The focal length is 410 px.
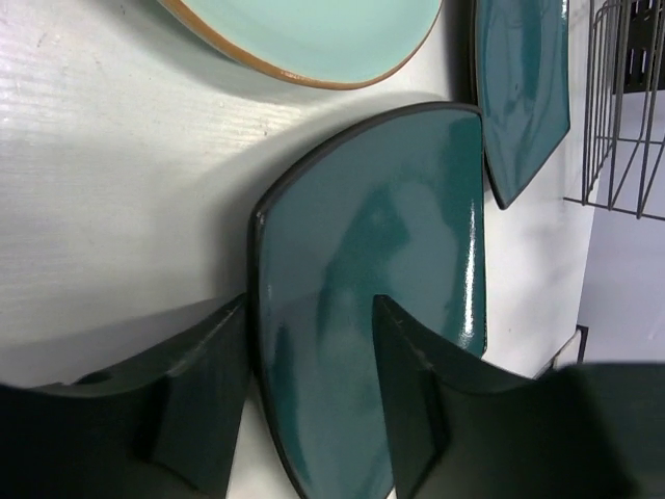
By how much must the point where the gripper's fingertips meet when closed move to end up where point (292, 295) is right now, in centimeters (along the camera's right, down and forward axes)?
(-0.7, -0.3, -0.4)

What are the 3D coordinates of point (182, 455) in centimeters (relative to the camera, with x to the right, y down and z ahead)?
(-2.7, 3.8, 7.6)

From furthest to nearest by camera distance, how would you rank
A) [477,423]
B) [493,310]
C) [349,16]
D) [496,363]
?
[496,363] > [493,310] > [349,16] > [477,423]

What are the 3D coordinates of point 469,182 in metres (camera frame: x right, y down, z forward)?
(0.079, -0.041, 0.226)

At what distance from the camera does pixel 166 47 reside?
0.367 ft

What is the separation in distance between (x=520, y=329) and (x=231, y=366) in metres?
0.392

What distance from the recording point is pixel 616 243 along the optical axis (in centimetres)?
69.8

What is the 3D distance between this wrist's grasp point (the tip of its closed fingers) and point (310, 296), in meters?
0.003

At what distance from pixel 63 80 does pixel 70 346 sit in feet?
0.219

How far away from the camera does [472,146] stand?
0.221 m

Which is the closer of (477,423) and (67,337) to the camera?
(477,423)

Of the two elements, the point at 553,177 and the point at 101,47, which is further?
the point at 553,177

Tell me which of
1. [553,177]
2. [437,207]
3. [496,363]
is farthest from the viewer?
[553,177]

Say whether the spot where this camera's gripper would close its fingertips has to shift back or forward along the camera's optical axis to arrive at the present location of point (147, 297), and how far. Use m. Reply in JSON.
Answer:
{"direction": "back", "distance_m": 0.030}

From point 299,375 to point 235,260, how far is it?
5.1 centimetres

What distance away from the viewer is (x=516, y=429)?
0.144 ft

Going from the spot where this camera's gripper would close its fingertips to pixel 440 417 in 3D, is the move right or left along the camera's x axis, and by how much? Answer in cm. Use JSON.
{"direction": "right", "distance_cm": 2.3}

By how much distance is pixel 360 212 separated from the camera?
0.164m

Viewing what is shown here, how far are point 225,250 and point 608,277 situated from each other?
78.2cm

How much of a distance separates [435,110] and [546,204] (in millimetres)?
295

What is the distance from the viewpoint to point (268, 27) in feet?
0.380

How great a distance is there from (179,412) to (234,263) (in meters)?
0.073

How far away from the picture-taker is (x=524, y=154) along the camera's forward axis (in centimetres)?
30.1

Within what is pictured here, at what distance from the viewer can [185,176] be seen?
4.82 inches

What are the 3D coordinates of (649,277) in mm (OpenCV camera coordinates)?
(540, 35, 673)

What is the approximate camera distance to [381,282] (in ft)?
0.604

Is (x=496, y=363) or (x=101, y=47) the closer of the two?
(x=101, y=47)
